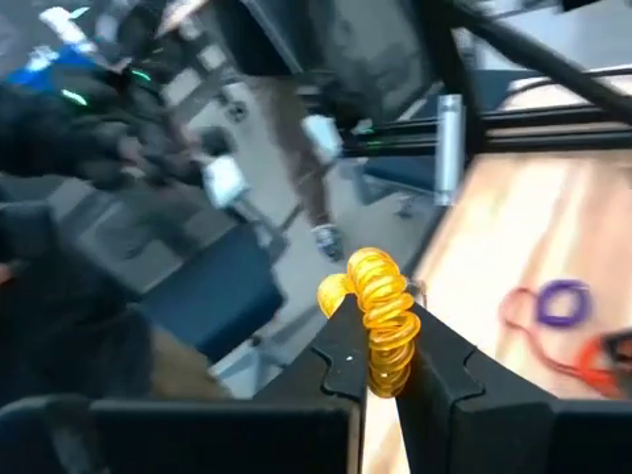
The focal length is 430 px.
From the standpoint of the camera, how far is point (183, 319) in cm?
129.7

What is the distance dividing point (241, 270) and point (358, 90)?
2.392 feet

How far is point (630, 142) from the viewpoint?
48.8 centimetres

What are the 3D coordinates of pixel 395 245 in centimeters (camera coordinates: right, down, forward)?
(33.0, 3.6, 174.6)

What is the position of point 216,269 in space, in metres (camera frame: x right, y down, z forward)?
(-0.317, 0.104, 1.389)

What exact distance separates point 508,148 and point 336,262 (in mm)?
1301

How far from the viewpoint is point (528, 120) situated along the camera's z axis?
1.960 feet

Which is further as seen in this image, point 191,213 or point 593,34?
point 191,213

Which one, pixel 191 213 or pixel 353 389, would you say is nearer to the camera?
pixel 353 389

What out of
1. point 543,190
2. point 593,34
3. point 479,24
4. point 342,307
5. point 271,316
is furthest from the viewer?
point 271,316

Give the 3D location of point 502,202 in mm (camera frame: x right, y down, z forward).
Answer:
(244, -46, 546)

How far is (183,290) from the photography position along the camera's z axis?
1.41m

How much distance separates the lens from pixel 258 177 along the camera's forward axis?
285.6 cm

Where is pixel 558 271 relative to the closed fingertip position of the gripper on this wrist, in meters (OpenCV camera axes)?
(0.243, 0.018, 0.332)

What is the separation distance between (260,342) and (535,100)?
1.24 meters

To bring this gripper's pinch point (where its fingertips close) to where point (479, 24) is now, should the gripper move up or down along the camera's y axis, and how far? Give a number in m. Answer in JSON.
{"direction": "up", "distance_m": 0.267}

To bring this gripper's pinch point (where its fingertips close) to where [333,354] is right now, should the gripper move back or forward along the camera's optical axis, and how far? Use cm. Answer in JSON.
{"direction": "back", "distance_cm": 3.7}

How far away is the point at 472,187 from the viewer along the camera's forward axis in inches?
23.29

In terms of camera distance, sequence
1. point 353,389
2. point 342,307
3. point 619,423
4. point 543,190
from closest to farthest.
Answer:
point 619,423
point 353,389
point 342,307
point 543,190

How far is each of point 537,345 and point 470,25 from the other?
368 millimetres

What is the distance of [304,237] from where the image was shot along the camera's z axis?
2.12 meters

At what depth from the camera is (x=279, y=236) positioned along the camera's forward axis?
4.701ft

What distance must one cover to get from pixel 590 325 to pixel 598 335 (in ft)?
0.04

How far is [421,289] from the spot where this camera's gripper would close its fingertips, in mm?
432

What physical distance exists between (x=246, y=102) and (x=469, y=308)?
135.38 inches

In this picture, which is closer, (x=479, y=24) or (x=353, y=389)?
(x=353, y=389)

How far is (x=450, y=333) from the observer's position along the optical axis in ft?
0.26
